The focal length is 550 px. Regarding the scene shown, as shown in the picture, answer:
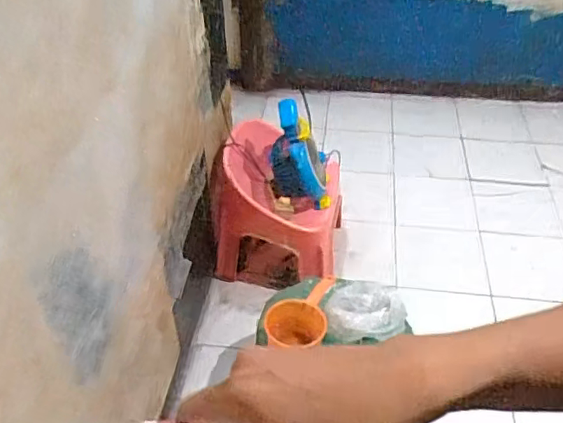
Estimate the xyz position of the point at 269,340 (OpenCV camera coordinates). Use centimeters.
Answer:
(-2.5, 27.3, 117.7)

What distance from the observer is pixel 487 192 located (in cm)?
201.3

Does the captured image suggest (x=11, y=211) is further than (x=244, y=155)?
No

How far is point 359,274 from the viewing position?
1.733m

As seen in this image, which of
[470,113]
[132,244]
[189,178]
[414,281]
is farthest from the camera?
[470,113]

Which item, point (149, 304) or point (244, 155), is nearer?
point (149, 304)

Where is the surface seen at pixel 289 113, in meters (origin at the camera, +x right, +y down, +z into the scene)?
(0.020, -0.252, 1.426)

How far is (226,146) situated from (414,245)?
2.352 feet

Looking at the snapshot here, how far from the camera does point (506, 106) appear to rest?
7.471ft

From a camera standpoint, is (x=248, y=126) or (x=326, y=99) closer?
(x=248, y=126)

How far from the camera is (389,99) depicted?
87.22 inches

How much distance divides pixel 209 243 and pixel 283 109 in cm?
42.6

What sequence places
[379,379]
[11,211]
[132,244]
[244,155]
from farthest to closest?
[244,155] → [132,244] → [11,211] → [379,379]

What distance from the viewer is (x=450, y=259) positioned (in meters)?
1.766

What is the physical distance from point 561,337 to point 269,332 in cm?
90.6

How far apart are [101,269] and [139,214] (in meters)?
0.203

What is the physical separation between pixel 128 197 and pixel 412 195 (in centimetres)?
126.1

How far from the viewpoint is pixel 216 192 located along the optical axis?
1457 millimetres

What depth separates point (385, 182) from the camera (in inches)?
80.25

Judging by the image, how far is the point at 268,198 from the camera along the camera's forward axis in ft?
5.056

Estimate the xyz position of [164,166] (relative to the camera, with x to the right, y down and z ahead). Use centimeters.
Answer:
(-25.4, -9.8, 119.9)

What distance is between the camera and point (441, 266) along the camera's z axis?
1.758 m
